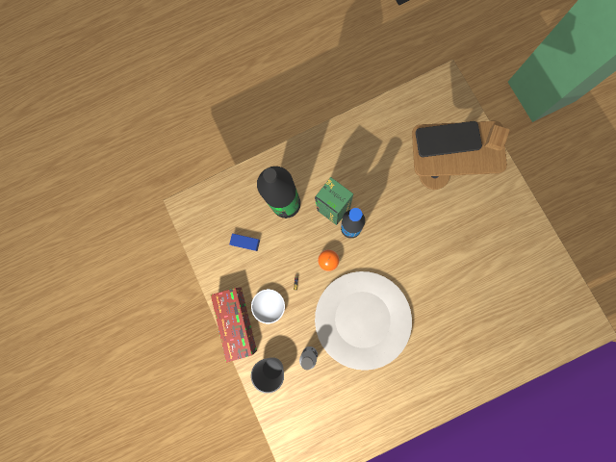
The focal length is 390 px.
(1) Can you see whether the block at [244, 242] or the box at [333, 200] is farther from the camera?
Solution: block
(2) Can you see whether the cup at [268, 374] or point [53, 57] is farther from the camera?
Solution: point [53, 57]
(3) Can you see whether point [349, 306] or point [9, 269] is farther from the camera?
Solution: point [9, 269]
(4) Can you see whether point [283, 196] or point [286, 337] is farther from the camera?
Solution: point [286, 337]
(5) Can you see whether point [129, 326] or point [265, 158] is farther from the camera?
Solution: point [129, 326]
